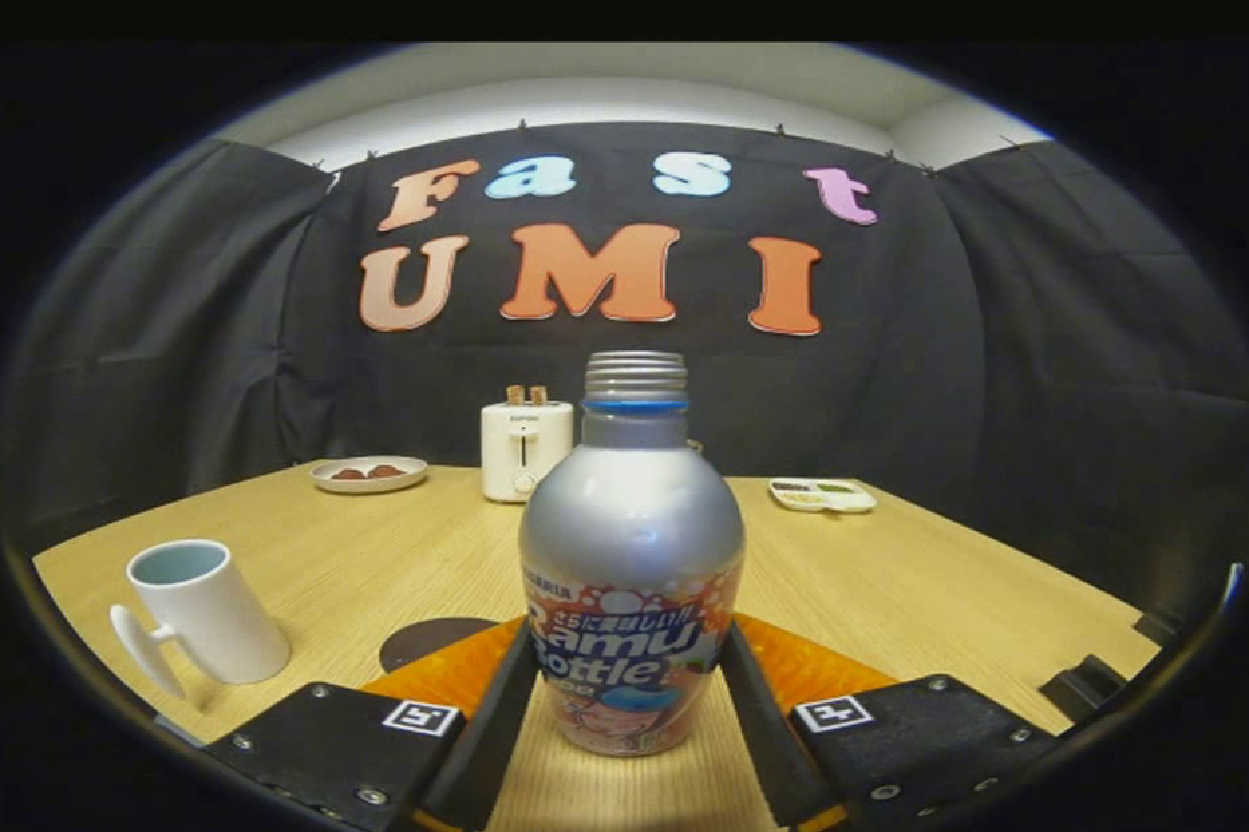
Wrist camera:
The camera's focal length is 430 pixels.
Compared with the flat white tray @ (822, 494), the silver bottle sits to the left in the photo.
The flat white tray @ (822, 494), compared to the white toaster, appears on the right side in the image.
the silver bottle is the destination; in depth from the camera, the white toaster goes closer
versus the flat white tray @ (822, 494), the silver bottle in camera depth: closer
